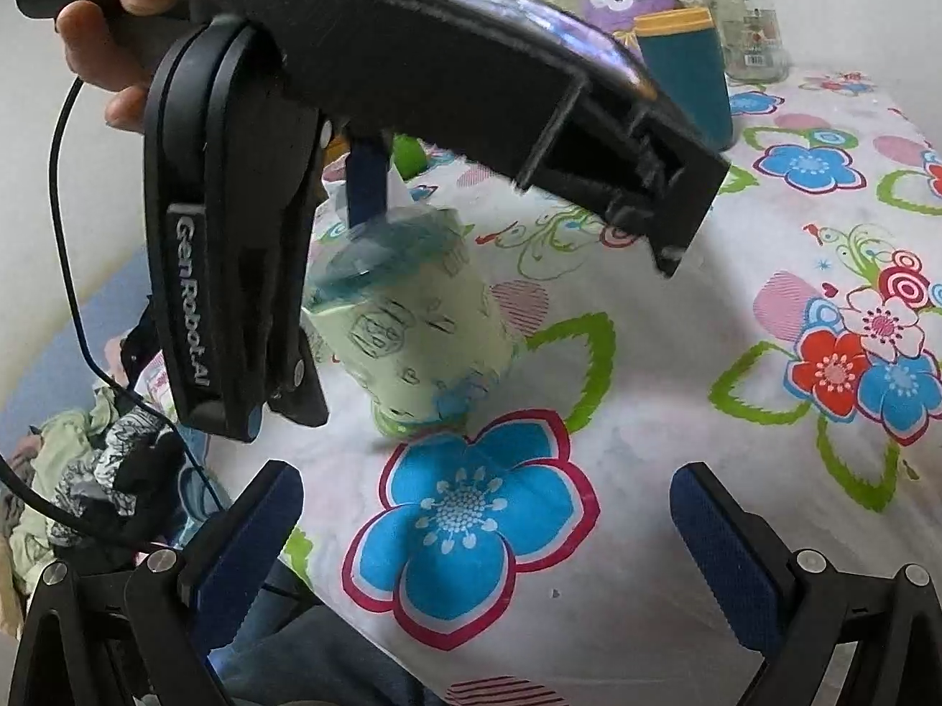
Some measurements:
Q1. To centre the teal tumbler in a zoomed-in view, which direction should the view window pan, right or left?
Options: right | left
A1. right

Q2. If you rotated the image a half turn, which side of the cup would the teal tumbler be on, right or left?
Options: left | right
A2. left

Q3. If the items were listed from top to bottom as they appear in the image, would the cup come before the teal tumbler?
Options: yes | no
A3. no

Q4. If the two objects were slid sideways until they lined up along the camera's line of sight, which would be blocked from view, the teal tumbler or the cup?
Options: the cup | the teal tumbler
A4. the teal tumbler

